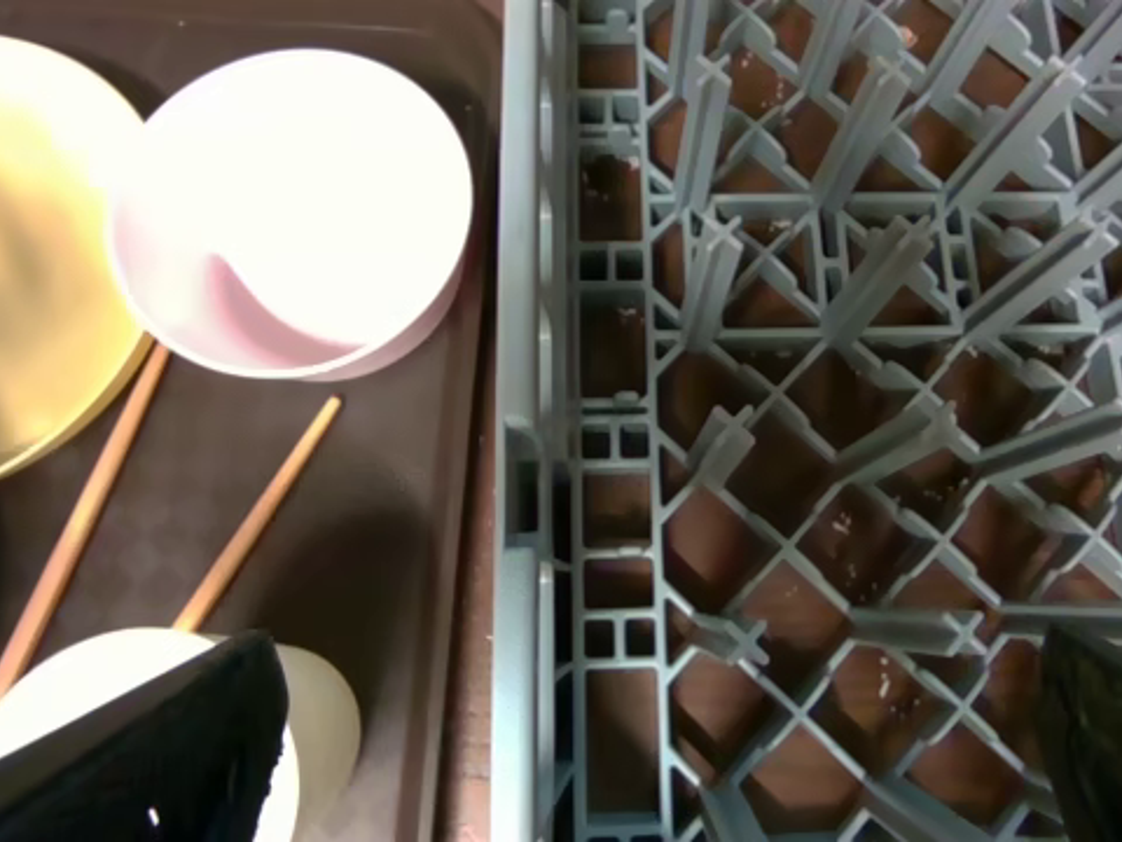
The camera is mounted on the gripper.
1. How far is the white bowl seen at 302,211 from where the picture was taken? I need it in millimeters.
~292 millimeters
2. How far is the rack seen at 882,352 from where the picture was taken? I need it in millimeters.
~288 millimeters
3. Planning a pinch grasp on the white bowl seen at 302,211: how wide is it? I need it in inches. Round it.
~5 inches
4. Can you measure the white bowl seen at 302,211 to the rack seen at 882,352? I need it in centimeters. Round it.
~23 centimeters
